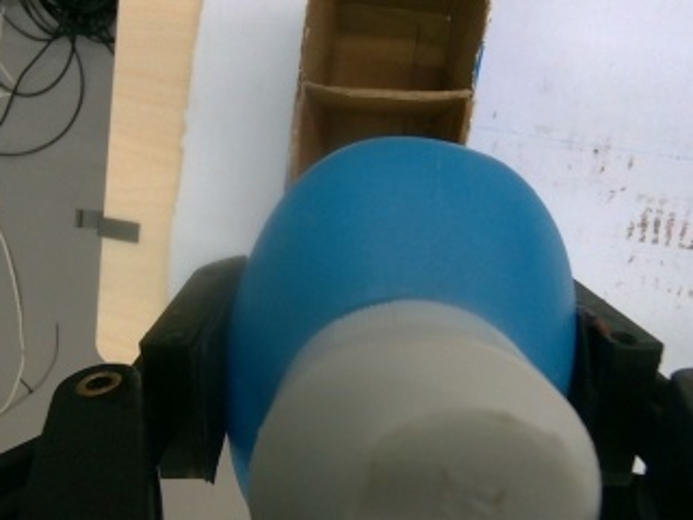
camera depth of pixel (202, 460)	7.2cm.
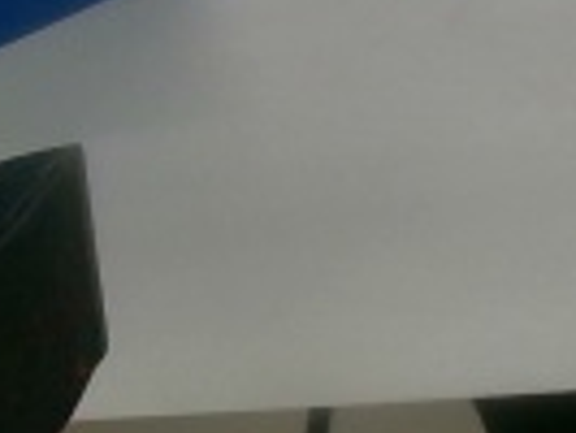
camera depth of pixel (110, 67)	26.5cm.
